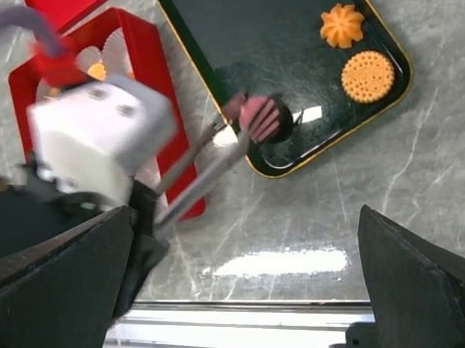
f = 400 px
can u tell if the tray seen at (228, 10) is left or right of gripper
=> left
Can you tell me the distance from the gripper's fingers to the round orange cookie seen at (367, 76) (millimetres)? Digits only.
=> 267
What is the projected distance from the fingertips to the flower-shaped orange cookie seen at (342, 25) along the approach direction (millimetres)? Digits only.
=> 266
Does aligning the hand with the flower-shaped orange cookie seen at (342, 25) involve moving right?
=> yes
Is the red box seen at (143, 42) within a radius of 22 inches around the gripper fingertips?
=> yes
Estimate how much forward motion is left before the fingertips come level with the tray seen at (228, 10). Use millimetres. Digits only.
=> 336
